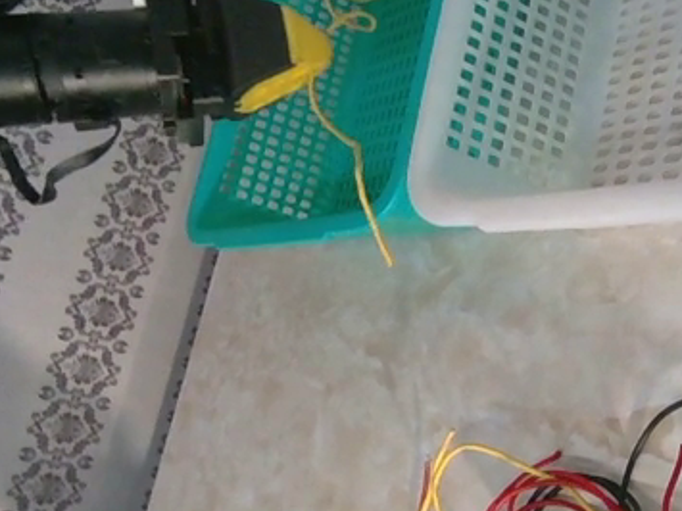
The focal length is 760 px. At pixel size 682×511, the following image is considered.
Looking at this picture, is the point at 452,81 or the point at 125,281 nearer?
the point at 452,81

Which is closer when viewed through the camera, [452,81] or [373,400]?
[452,81]

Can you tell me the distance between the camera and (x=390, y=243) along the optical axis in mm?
580

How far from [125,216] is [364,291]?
1.142 feet

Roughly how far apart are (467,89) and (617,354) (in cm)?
16.8

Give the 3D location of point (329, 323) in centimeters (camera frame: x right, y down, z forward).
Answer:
(-0.8, 5.4, 61.0)

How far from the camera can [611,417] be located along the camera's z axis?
0.382 meters

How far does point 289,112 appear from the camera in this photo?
2.162 ft

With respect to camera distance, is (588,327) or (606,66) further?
(606,66)

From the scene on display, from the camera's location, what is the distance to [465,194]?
15.44 inches

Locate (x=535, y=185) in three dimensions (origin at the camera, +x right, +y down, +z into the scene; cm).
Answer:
(11.3, -4.1, 43.1)

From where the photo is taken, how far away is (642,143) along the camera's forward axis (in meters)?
0.411

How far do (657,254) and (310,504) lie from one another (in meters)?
0.315

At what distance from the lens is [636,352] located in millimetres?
382

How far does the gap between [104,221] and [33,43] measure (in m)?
0.442

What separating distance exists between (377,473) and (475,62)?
0.277 meters

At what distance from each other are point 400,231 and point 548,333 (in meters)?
0.127

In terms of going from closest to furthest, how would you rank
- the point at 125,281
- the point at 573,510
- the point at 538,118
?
the point at 573,510, the point at 538,118, the point at 125,281

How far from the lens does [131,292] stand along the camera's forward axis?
0.831m

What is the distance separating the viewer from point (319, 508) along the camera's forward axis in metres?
0.548

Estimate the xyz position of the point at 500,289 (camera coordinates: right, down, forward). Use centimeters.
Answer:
(10.2, 2.1, 47.4)

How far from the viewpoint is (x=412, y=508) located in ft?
1.564

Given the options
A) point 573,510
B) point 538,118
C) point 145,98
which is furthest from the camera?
point 538,118
